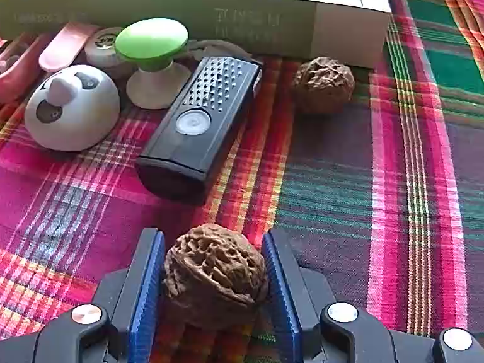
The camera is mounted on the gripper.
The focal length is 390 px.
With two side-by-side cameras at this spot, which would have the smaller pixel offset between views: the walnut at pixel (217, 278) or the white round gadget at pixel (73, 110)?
The white round gadget.
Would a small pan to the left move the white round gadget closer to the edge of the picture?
No.
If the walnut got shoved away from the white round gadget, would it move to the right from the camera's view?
Yes.
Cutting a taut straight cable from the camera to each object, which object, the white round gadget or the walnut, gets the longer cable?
The white round gadget.
